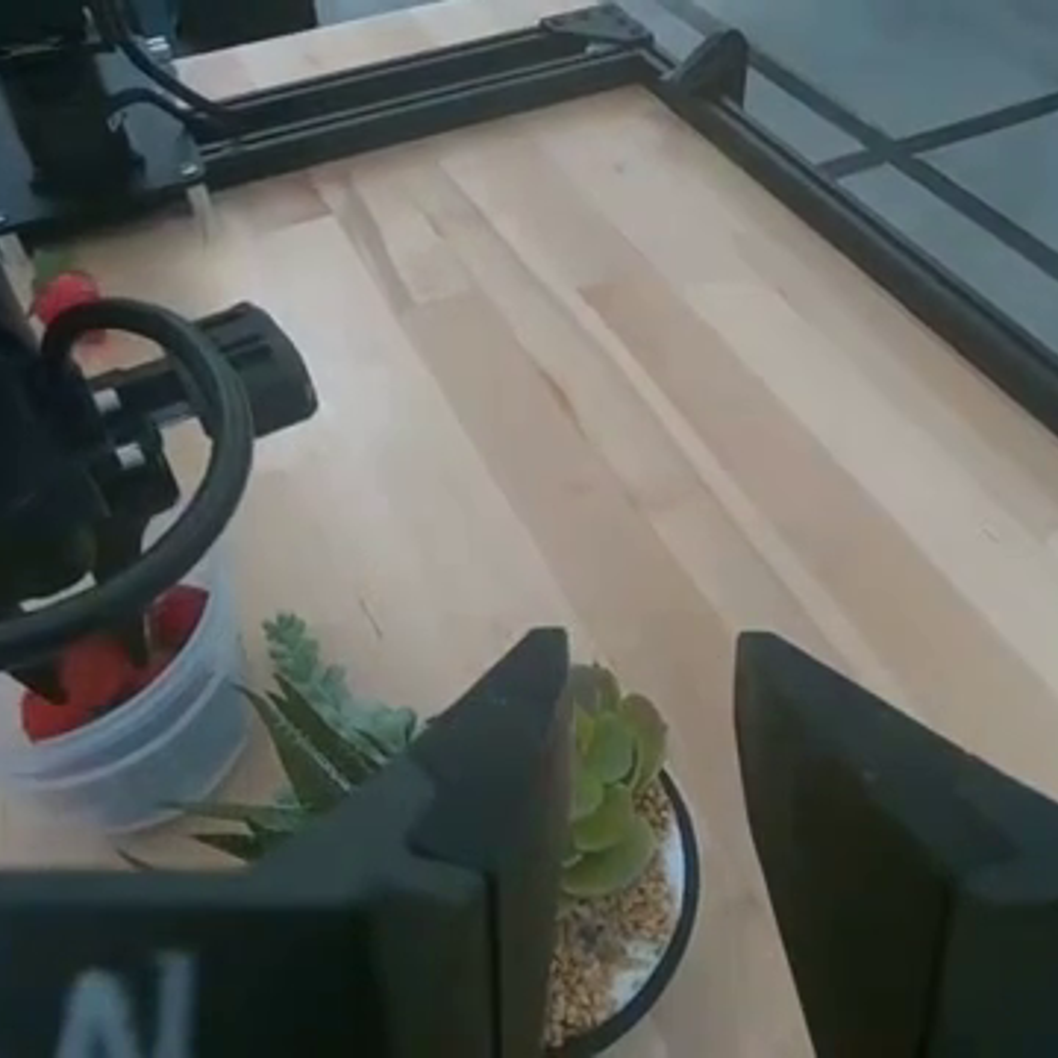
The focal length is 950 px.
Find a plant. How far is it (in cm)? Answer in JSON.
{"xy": [618, 730], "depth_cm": 25.9}
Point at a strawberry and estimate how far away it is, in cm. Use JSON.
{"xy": [180, 627], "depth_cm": 30.9}
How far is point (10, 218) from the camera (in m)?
0.52
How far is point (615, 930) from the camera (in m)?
0.24
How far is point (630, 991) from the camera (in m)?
0.24
